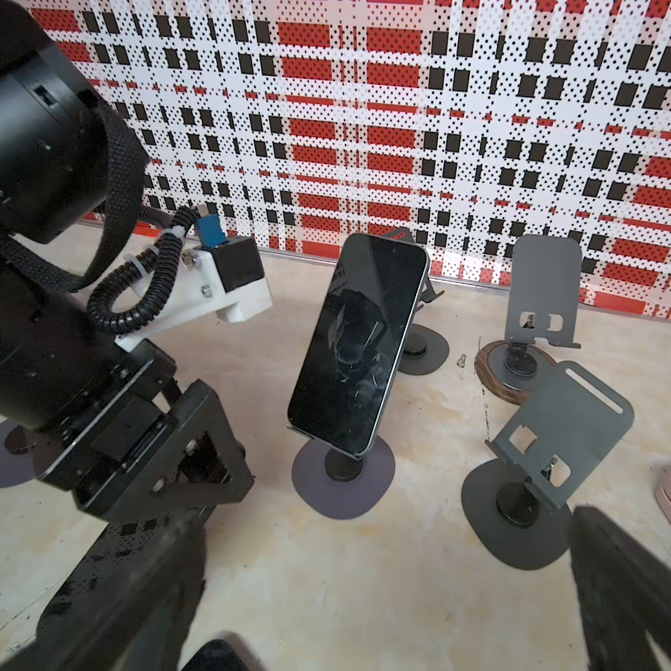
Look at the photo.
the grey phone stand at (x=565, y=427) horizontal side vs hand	right
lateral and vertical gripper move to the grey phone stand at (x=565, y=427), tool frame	right by 0.12 metres and down by 0.08 metres
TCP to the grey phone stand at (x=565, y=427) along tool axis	0.13 metres
